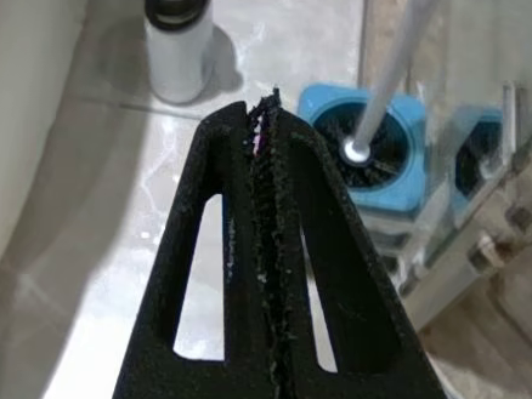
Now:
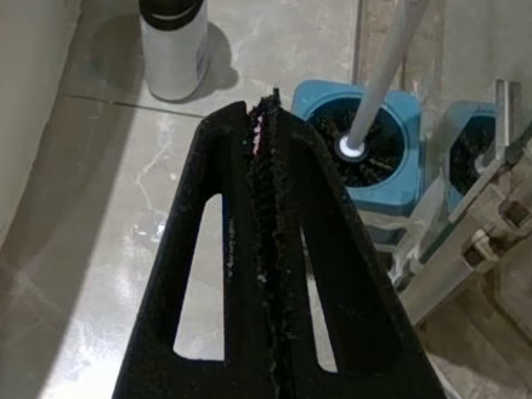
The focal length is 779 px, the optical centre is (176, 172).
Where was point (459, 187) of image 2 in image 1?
[465, 192]
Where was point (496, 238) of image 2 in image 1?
[502, 243]
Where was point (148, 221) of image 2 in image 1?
[151, 223]
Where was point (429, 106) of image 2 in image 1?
[434, 110]
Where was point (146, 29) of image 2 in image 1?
[151, 32]
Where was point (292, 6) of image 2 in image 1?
[297, 9]
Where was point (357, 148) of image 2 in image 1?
[362, 152]
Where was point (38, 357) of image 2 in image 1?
[41, 359]
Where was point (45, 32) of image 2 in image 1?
[50, 34]
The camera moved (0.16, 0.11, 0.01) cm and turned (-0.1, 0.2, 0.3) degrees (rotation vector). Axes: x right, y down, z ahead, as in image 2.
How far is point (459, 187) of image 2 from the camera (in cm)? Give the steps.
Match in image 1: (465, 192)
Lens distortion: small
Corrected for the turn = (465, 192) rotated by (0.1, -0.2, -0.3) degrees = (462, 189)
Disparity in x = 462 − 459 = 3 px, too small to triangulate
Estimated depth ≈ 46.5 cm
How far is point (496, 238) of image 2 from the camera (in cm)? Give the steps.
Match in image 1: (502, 243)
Lens distortion: small
Corrected for the turn = (502, 243) rotated by (0.1, -0.2, -0.3) degrees = (499, 240)
Disparity in x = 499 − 496 = 3 px, too small to triangulate
Estimated depth ≈ 43.4 cm
